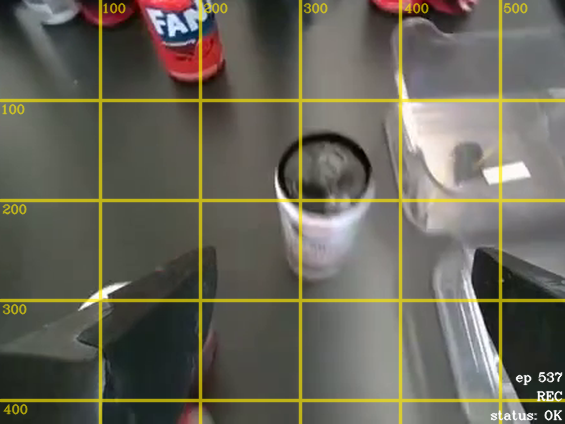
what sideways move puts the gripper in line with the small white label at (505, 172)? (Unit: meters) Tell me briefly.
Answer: Should be 0.189 m right.
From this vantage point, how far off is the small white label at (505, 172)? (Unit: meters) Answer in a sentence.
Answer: The small white label at (505, 172) sits about 0.416 m away.
